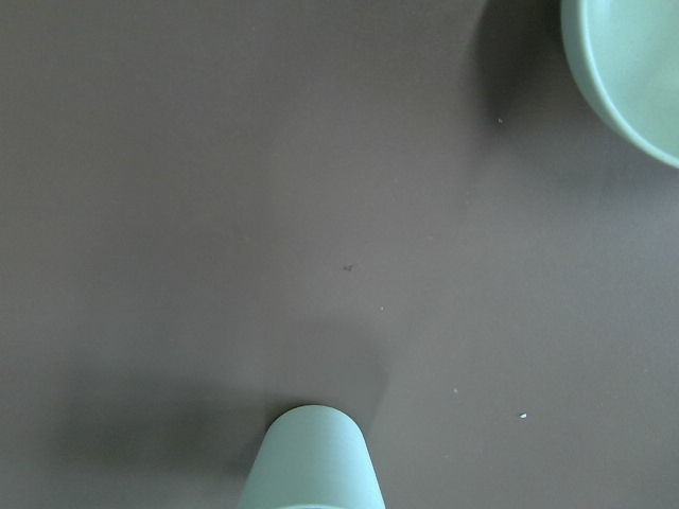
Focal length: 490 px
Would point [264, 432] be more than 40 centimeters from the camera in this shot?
no

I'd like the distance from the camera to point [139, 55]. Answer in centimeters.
about 22.1 centimeters

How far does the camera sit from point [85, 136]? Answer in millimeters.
about 231 millimeters

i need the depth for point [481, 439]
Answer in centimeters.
about 28.6 centimeters

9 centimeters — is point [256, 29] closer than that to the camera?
no

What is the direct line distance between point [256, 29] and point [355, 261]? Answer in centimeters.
about 11.9 centimeters

